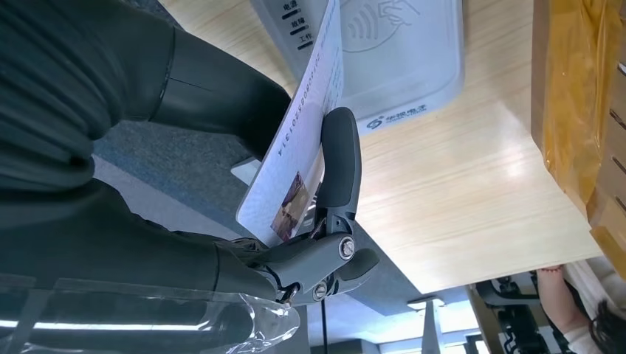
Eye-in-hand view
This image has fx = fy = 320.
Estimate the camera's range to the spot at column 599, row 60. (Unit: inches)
about 5 in
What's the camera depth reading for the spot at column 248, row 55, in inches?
about 7 in
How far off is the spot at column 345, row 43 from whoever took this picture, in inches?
about 6 in
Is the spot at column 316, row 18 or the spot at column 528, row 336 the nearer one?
the spot at column 316, row 18
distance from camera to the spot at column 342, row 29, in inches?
about 6 in
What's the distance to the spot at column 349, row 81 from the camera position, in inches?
about 7 in
